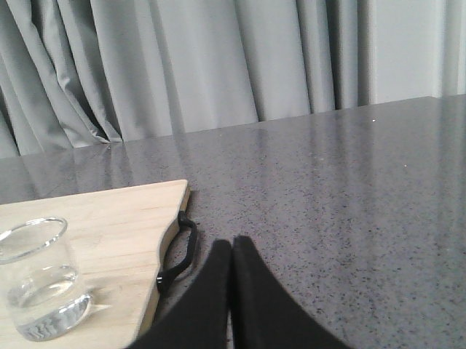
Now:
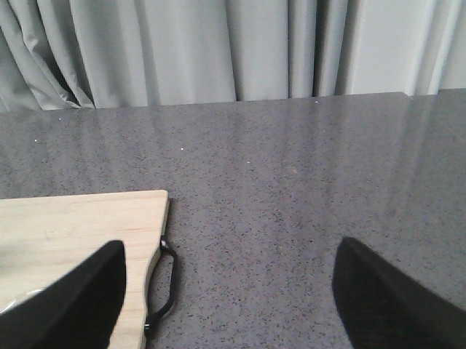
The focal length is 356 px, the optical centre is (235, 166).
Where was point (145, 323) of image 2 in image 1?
[158, 276]
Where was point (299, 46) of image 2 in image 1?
[315, 61]
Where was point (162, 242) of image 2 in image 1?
[180, 217]
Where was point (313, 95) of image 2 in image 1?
[336, 109]
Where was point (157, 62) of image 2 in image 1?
[180, 92]
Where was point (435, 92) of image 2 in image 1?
[464, 92]
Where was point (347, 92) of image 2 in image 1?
[371, 103]
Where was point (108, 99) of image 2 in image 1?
[134, 130]
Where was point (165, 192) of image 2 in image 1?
[185, 180]
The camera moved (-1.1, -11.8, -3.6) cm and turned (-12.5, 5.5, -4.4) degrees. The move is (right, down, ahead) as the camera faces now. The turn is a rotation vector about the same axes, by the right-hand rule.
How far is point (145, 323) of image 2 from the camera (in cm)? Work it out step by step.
In image 1: (158, 276)
Lens distortion: small
Without the rotation = (158, 276) rotated by (12.5, -5.5, 4.4) degrees = (120, 190)
Shift in y = 190 - 323 = -133 px
Pixels from centre = 190 - 166 = 24 px
Depth = (focal length × move down - pixels from centre × move ahead) / shift = (356 × (-11.8) - 24 × (-3.6)) / (-133) = (-4200.8 - (-86.4)) / (-133) = -4114.4 / (-133) = 30.9 cm
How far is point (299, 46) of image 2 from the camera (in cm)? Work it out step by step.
In image 1: (315, 61)
Lens distortion: small
Without the rotation = (315, 61) rotated by (12.5, -5.5, 4.4) degrees = (297, -22)
Shift in y = -22 - 46 = -68 px
Pixels from centre = -22 - 166 = -188 px
Depth = (focal length × move down - pixels from centre × move ahead) / shift = (356 × (-11.8) - (-188) × (-3.6)) / (-68) = (-4200.8 - 676.8) / (-68) = -4877.6 / (-68) = 71.7 cm
